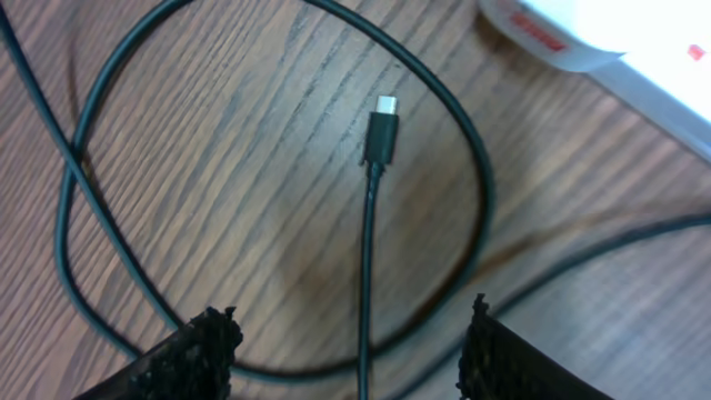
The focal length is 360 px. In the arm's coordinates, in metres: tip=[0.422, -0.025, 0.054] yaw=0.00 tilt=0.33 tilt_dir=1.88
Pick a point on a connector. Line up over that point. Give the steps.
Connector: at (381, 135)
Going straight down, the gripper lands at: (368, 261)
Offset right in the picture ≈ 0.006 m
Offset up in the picture ≈ 0.054 m
Picture right, in the arm's axes = (cos(yaw), sin(yaw)) = (cos(0.00), sin(0.00)) = (1.000, 0.000)
Picture up, in the arm's axes = (-sin(yaw), cos(yaw)) = (0.000, 1.000)
Move = offset right * picture right + offset up * picture up = 0.006 * (1.000, 0.000) + 0.054 * (0.000, 1.000) = (0.006, 0.054) m
New position = tip + move = (0.422, -0.025) + (0.006, 0.054) = (0.428, 0.029) m
Length of the move = sqrt(0.006^2 + 0.054^2) = 0.054 m
Lined up to begin with (within 0.02 m)? 0.054 >= 0.02, so no
